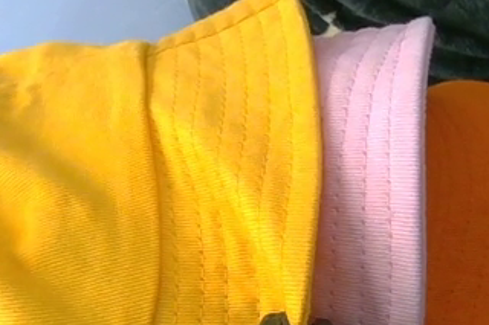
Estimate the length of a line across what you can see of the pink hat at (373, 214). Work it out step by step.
True span ≈ 2.3 cm
Edges: (319, 213), (423, 216)
Span in pixels = √((423 - 319)² + (216 - 213)²) = 104 px
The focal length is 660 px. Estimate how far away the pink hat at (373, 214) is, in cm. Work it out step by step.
Distance from the camera = focal length · true span / span in pixels = 660 · 2.3 / 104 = 14.6 cm
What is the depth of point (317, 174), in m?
0.142
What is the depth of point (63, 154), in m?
0.156
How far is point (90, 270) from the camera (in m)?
0.144
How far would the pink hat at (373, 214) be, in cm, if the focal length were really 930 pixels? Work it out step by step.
Distance from the camera = focal length · true span / span in pixels = 930 · 2.3 / 104 = 20.6 cm
